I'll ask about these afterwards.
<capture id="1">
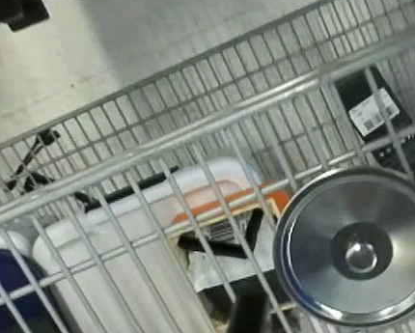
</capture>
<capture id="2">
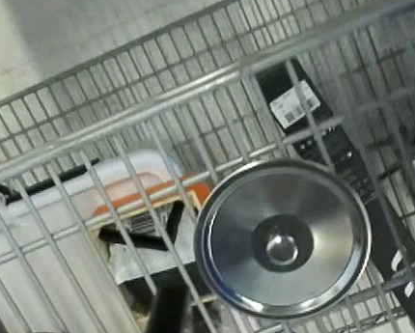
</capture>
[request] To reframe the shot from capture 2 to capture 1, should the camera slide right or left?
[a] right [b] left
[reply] b
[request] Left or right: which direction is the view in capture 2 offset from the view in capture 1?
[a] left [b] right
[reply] b
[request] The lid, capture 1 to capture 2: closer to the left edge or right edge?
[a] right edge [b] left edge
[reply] b
